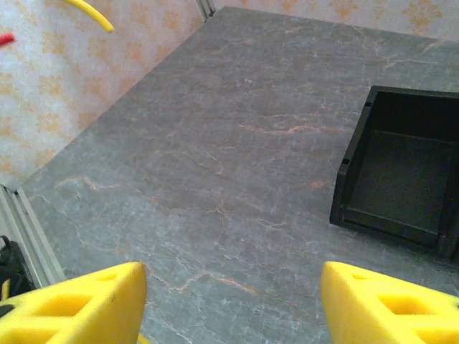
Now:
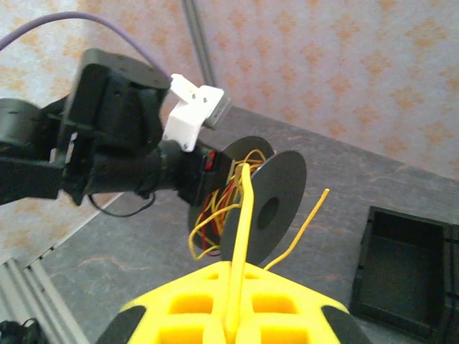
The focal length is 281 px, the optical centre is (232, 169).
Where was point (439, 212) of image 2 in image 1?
out of view
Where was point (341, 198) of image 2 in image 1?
[343, 91]
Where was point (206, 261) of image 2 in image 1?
[177, 175]
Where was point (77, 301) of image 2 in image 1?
[50, 220]
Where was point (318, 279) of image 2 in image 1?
[301, 187]
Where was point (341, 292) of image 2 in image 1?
[327, 201]
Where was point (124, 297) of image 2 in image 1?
[92, 215]
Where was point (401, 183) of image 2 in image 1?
[429, 64]
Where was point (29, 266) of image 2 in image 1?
[16, 192]
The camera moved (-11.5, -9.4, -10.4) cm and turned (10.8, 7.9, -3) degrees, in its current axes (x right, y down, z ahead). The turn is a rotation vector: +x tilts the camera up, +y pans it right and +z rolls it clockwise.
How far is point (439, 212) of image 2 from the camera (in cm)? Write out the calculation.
In image 1: out of view, so can't triangulate
Estimated depth: about 55.0 cm
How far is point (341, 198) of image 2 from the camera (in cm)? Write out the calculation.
In image 1: (343, 91)
Lens distortion: small
Without the rotation = (343, 91) rotated by (-10.8, -7.9, 3) degrees = (300, 152)
Shift in y = 152 - 198 = -46 px
Pixels from centre = 152 - 169 = -17 px
Depth = (focal length * move down - pixels from centre * move ahead) / shift = (281 * (-9.4) - (-17) * (-10.4)) / (-46) = (-2641.4 - 176.8) / (-46) = -2818.2 / (-46) = 61.3 cm
